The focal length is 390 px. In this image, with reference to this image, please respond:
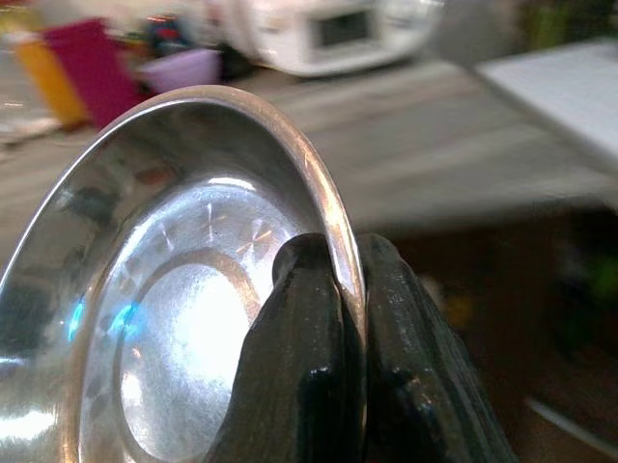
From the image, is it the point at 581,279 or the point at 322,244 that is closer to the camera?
the point at 322,244

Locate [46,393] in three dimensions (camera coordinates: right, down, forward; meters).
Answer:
(-0.101, 0.065, 0.151)

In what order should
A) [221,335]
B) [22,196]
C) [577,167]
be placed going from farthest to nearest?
[22,196], [577,167], [221,335]

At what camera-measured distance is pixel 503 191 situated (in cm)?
25.3

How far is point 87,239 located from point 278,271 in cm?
11.2

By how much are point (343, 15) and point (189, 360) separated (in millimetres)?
547

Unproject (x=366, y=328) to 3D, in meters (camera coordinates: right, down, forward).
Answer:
(0.010, 0.018, 0.069)

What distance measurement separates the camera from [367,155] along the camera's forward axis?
0.328 metres

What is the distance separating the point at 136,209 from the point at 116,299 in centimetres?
3.8

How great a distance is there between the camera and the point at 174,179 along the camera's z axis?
0.510ft

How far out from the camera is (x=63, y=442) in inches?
5.81

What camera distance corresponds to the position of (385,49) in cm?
54.4

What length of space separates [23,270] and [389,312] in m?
0.150

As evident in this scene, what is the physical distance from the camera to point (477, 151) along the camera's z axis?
0.294 metres

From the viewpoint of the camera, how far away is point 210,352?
129 millimetres

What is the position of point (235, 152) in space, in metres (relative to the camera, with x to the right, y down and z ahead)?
(-0.025, -0.024, 0.132)

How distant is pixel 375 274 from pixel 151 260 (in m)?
0.115

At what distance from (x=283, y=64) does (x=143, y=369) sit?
51.7 cm

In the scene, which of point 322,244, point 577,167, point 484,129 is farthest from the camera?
point 484,129

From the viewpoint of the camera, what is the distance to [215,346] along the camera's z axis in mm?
128

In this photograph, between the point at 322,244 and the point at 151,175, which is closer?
the point at 322,244

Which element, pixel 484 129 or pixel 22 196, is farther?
pixel 22 196

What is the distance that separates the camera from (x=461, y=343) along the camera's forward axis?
0.063 m
